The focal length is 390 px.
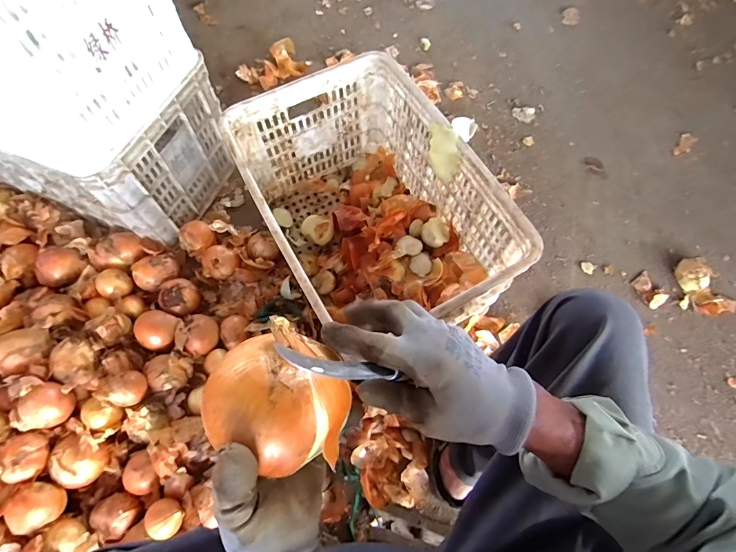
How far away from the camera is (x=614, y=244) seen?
2.870 ft

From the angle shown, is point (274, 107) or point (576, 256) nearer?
point (274, 107)

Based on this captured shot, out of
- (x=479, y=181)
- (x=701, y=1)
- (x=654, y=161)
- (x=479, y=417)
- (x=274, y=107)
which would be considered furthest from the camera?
(x=701, y=1)

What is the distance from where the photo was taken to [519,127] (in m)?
1.020

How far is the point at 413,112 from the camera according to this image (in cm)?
74.0

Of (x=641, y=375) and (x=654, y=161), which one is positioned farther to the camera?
(x=654, y=161)

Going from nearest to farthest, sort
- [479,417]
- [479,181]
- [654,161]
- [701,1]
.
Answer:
1. [479,417]
2. [479,181]
3. [654,161]
4. [701,1]

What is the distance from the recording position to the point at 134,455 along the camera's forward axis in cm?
67.6

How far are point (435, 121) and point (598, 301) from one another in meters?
0.430

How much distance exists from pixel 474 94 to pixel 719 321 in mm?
773

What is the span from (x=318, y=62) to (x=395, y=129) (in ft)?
1.536

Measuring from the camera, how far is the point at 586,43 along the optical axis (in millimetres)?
1084

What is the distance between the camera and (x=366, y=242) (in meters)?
0.792

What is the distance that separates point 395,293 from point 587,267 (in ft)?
1.491

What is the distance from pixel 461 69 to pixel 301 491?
1.160 metres

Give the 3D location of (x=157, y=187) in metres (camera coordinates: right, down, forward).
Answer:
(-0.422, -0.178, 0.775)

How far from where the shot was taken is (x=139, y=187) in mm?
728

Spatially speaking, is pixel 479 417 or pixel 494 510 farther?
pixel 494 510

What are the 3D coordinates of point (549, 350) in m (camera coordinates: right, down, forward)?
(0.200, 0.083, 0.428)

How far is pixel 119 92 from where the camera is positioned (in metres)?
0.628

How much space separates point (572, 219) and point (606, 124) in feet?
1.006

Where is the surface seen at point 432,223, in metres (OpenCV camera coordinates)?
(0.134, -0.109, 0.801)

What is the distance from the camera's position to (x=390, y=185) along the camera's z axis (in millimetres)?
942
